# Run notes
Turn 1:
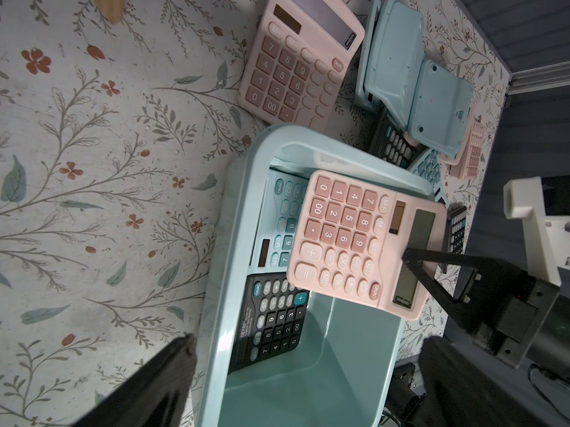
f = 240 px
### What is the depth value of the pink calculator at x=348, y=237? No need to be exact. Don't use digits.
two hundred thirty-eight millimetres

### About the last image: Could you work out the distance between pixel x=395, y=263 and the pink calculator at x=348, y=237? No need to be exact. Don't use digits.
fifty-six millimetres

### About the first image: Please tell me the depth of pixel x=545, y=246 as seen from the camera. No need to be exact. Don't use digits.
one hundred seventy millimetres

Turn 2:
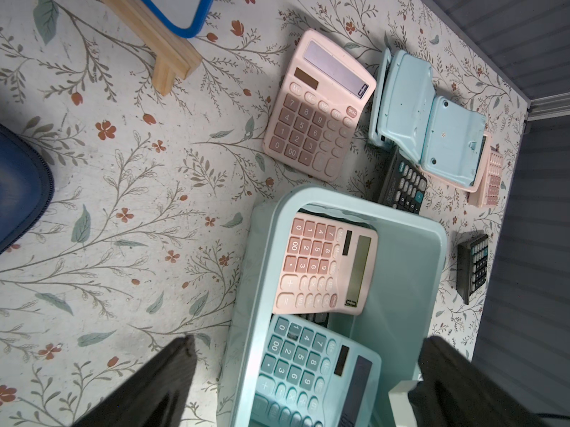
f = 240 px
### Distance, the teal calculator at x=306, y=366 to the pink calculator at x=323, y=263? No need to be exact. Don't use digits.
one hundred seventeen millimetres

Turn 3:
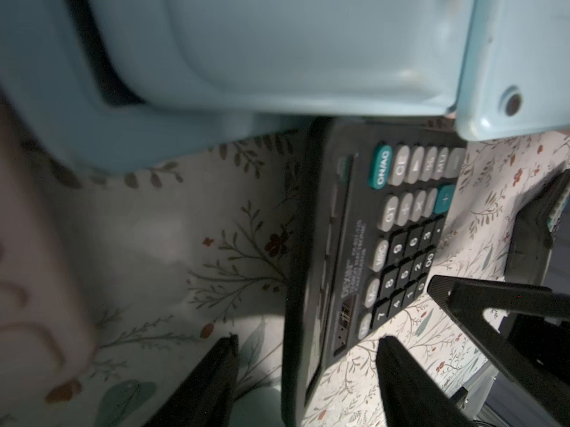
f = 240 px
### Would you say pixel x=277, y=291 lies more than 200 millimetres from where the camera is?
no

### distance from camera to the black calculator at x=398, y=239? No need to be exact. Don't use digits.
one hundred twenty-three millimetres

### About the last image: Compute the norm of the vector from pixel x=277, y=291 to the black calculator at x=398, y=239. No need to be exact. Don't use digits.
seventy millimetres

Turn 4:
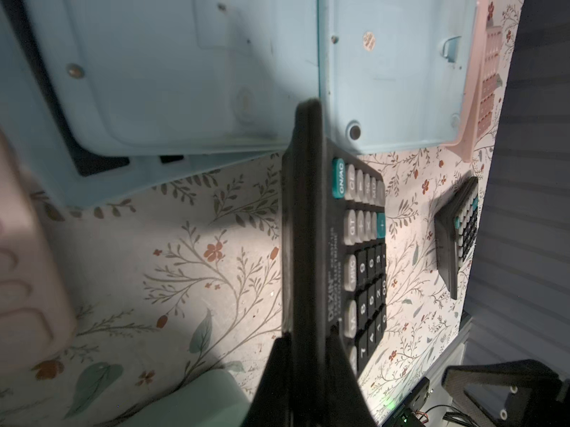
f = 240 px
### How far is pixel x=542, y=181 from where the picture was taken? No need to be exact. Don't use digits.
three hundred ninety-four millimetres

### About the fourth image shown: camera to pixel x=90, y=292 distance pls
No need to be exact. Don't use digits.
one hundred thirty-five millimetres

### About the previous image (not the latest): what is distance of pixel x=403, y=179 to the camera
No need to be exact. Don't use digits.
one hundred seven millimetres

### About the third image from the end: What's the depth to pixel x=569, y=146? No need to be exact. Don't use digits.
five hundred forty-five millimetres

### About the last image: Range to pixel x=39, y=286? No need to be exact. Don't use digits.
one hundred nine millimetres

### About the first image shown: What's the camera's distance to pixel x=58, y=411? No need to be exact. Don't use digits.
two hundred fifty-four millimetres

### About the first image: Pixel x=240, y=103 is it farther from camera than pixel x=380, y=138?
no

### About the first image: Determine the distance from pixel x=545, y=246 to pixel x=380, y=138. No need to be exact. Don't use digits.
two hundred thirty-one millimetres

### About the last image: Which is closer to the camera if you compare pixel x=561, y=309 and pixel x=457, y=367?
pixel x=457, y=367

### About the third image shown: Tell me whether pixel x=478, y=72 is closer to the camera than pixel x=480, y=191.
yes

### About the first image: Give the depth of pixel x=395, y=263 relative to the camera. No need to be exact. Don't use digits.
two hundred thirty-eight millimetres

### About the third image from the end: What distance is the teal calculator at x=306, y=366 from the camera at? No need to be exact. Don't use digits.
two hundred eighty-nine millimetres

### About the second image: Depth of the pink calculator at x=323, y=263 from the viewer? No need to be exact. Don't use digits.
three hundred six millimetres

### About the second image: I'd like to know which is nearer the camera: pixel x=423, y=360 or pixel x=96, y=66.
pixel x=423, y=360

